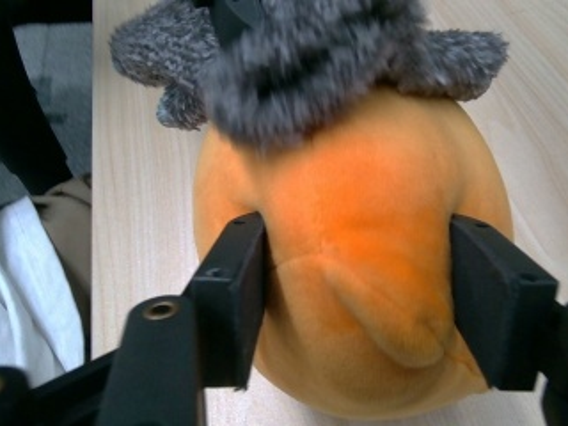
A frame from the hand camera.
Depth estimate for the point at x=158, y=235, please. Answer in millimetres.
Looking through the camera, the point at x=158, y=235 is about 221 millimetres away.
What's the range from the camera to the point at x=185, y=233 in millimetres?
The point at x=185, y=233 sits 219 millimetres from the camera.
Could you estimate how far the point at x=6, y=320 is from the camera in millimetres?
The point at x=6, y=320 sits 266 millimetres from the camera.
Which lies at the greater depth: the point at x=524, y=100 or the point at x=316, y=180?
Of the point at x=524, y=100 and the point at x=316, y=180, the camera is farther from the point at x=524, y=100.
how far away is the point at x=61, y=343 from the camera in this shot
Answer in millimetres.
Along the camera's viewing axis, the point at x=61, y=343 is 267 millimetres out.
